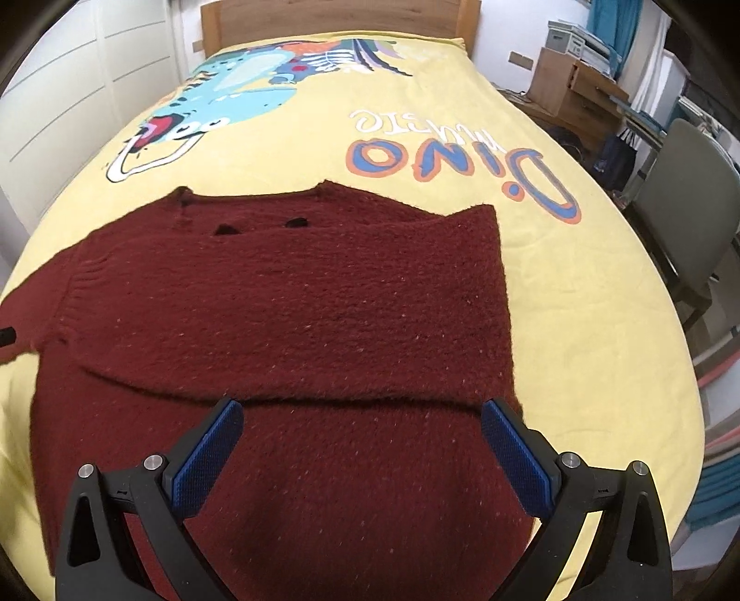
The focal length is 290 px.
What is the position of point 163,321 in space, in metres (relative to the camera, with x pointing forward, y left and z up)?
(0.198, 0.170, -0.004)

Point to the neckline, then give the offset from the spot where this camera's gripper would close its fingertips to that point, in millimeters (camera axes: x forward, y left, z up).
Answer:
[259, 222], offset (123, 103, 128)

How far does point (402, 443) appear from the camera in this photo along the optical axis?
16.5 centimetres

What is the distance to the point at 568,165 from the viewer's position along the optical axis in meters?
0.431

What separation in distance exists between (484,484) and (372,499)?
7.3cm

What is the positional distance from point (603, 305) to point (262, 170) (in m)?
0.432

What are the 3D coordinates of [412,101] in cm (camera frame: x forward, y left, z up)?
(49.8, -10.5, 48.0)

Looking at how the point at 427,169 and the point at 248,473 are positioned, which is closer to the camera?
the point at 248,473

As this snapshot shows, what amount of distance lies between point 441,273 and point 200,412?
0.210 metres

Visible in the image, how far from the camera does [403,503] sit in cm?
14.6

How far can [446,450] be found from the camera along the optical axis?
0.535 ft

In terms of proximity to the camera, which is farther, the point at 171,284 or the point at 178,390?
the point at 171,284

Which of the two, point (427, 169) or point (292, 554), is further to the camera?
point (427, 169)

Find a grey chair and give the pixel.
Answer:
(685,213)

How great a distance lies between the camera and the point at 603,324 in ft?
0.720

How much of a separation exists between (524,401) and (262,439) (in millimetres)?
187

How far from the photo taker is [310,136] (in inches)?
14.23

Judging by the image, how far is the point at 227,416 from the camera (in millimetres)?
93

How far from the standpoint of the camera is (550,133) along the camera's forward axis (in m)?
1.078
